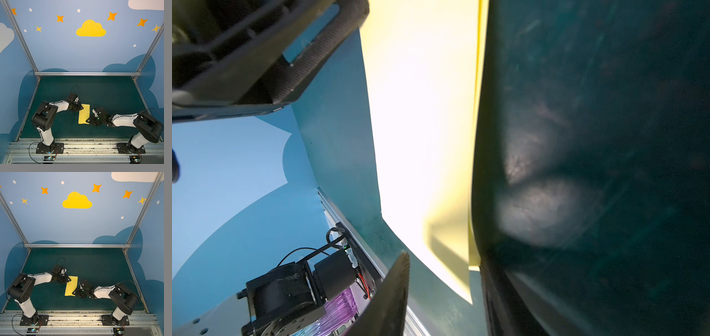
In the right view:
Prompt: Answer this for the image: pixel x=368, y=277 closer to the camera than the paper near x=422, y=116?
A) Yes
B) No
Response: B)

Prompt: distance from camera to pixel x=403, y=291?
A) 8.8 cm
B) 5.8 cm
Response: A)

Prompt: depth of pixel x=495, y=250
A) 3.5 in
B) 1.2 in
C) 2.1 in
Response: A)

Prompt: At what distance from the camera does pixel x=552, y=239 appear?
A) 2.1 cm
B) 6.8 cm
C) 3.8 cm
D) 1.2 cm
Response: B)

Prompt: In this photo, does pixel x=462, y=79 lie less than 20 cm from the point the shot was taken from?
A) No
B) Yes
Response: B)

